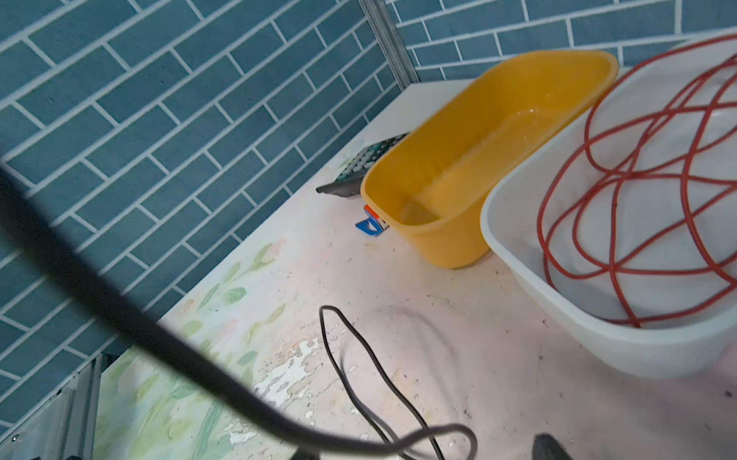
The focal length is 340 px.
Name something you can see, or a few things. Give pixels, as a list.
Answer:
- black cable (152, 331)

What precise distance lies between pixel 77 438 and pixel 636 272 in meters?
0.65

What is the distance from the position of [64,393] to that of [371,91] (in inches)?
27.94

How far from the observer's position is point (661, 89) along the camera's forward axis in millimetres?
249

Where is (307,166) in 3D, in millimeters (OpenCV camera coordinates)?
(-113, -114, 718)

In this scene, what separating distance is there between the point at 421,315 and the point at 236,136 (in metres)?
0.49

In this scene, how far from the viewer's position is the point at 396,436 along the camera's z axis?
0.23m

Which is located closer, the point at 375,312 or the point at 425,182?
the point at 375,312

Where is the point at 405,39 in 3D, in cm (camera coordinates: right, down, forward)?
(8.1, -35.5, 71.6)

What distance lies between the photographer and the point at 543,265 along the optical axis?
0.25 m

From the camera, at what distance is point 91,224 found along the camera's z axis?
0.58 m

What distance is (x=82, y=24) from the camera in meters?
0.53

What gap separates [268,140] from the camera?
2.211 feet

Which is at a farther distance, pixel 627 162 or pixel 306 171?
pixel 306 171

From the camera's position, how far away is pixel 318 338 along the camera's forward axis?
34.9 centimetres

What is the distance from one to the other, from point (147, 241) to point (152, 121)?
175 mm

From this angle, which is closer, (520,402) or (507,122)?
(520,402)

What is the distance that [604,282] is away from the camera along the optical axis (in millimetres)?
216
